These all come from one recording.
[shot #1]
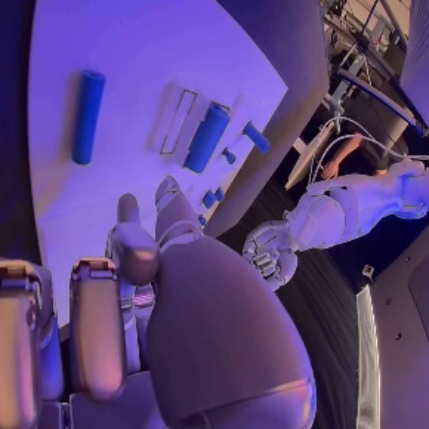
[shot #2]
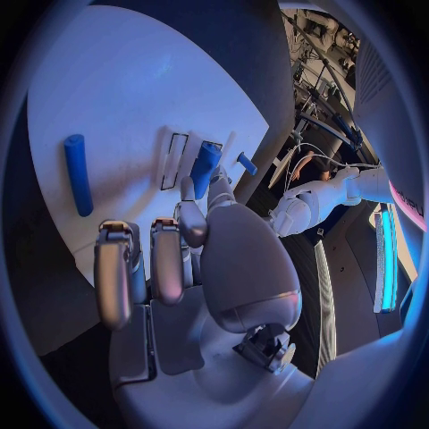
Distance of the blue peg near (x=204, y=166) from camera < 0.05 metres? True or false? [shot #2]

False

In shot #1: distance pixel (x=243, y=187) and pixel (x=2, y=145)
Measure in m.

Around 0.545 metres

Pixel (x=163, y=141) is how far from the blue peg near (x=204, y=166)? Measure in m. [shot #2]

Around 0.049 metres

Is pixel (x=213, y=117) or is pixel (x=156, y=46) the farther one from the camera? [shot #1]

Pixel (x=213, y=117)

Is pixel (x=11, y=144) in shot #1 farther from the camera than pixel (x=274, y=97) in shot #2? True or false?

False

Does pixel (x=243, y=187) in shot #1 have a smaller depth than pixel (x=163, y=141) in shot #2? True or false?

False

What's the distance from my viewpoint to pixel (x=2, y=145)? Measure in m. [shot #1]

Around 0.070 metres

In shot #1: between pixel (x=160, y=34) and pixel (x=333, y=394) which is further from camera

Pixel (x=333, y=394)

